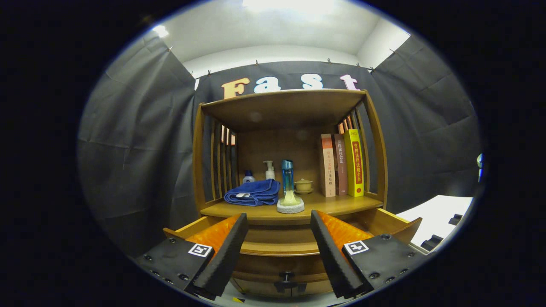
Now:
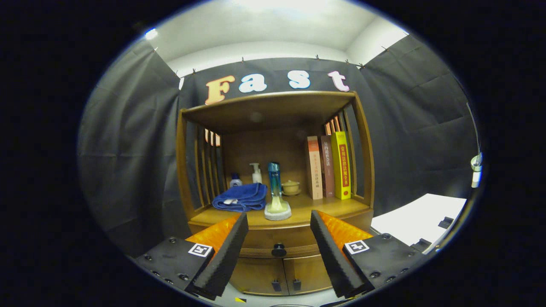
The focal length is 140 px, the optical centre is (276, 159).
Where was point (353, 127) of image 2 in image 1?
[366, 125]
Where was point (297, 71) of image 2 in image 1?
[309, 75]
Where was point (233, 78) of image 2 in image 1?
[247, 80]
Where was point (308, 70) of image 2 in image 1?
[321, 73]
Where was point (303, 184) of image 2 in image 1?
[315, 183]
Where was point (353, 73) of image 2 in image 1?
[365, 76]
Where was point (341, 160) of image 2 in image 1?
[354, 157]
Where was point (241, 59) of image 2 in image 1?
[255, 62]
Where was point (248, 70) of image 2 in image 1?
[262, 73]
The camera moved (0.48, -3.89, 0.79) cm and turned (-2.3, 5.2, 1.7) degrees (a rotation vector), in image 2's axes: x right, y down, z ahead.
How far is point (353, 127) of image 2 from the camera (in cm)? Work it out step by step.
Match in image 1: (366, 125)
Lens distortion: too large to triangulate
Depth: about 91.1 cm
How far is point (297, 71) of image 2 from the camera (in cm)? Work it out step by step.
Match in image 1: (309, 75)
Lens distortion: too large to triangulate
Depth: about 109.2 cm
